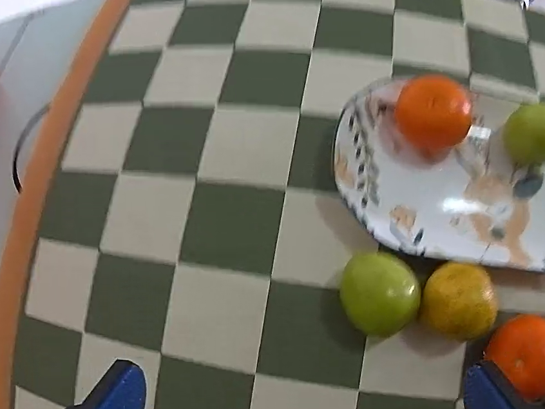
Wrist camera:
Looking at the green apple @ (379, 286), how wide is it?
[A] 19.6 cm [B] 5.4 cm [C] 10.3 cm [D] 37.5 cm
[B]
Tell me how far it is between the green apple @ (379, 286) and the green fruit @ (536, 131).
[A] 26.8 cm [B] 11.4 cm [C] 17.5 cm
[C]
Which lies at a shorter distance from the camera: the green fruit @ (536, 131) or the oval flowered plate?
[A] the oval flowered plate [B] the green fruit
[B]
